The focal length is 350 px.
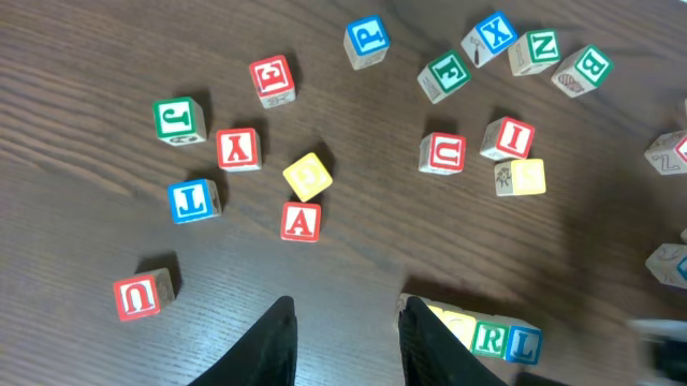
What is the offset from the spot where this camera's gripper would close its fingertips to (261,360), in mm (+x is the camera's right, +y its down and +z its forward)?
(-14, -4, -34)

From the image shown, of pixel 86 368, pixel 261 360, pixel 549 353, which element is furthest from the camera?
pixel 549 353

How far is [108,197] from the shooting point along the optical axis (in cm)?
29.5

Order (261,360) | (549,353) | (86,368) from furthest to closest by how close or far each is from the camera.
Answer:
(549,353), (86,368), (261,360)

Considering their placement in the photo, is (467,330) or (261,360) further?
(467,330)

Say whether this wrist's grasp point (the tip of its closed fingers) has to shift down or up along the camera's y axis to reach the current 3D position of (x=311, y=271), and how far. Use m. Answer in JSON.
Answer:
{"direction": "down", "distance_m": 0.036}

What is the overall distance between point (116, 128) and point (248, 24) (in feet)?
0.48

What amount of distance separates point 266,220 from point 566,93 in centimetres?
31.3

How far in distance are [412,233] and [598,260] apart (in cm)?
18.8

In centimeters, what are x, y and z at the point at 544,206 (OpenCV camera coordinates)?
(19.1, 1.3, 33.3)

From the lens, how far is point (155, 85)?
0.30 meters

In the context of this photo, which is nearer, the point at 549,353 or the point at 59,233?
the point at 59,233

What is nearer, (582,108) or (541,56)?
(541,56)

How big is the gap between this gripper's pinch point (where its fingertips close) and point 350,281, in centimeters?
22.1

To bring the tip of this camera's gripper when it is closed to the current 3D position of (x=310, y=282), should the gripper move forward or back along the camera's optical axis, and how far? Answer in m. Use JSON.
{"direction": "forward", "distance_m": 0.213}

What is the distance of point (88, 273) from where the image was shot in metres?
0.29

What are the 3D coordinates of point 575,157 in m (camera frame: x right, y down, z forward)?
(0.225, -0.035, 0.339)

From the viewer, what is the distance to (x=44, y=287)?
287 mm

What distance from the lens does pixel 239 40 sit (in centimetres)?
31.2

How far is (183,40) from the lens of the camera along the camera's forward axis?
1.008 feet

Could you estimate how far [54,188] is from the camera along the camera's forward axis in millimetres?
291

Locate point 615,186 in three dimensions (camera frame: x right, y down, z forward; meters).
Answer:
(0.267, -0.007, 0.342)

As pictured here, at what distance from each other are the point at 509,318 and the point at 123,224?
35.1cm

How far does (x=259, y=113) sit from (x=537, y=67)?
255mm

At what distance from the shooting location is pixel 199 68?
1.009 ft

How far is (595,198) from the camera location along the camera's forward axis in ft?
1.11

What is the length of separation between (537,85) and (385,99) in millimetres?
152
